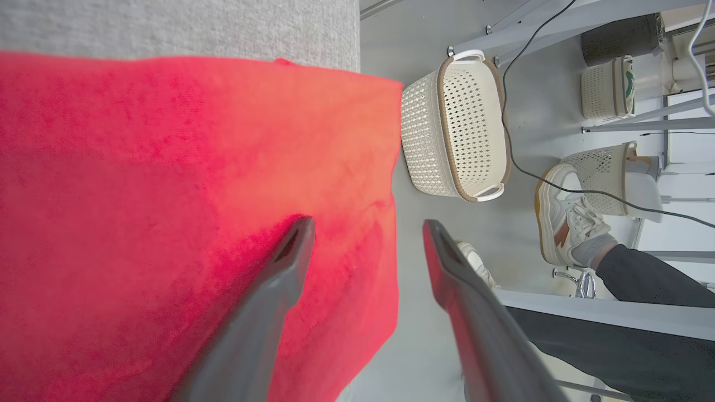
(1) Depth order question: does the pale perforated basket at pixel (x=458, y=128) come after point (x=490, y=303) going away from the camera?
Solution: yep
